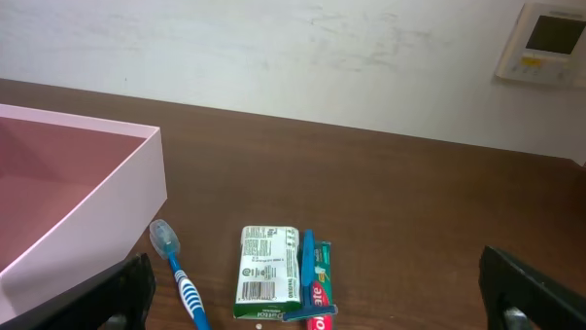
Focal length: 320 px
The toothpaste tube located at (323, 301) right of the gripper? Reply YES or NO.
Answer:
YES.
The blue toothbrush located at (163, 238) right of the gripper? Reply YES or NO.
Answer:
NO.
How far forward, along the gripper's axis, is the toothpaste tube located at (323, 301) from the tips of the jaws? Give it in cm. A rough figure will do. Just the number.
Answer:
11
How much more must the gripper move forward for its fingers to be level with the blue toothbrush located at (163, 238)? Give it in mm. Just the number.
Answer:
159
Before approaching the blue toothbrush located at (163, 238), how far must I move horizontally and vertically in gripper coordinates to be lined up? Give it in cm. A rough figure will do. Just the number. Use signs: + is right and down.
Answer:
(-13, 12)
